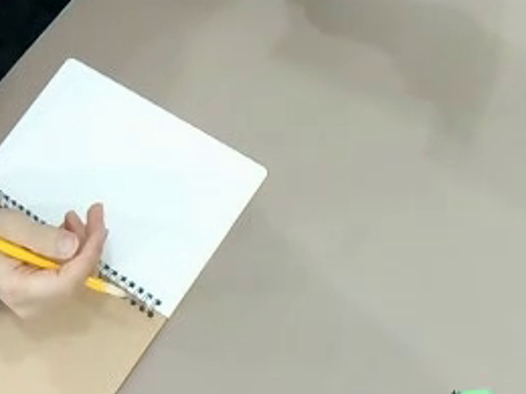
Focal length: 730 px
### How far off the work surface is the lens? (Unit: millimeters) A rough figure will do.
541

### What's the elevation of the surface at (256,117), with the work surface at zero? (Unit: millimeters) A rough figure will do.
0

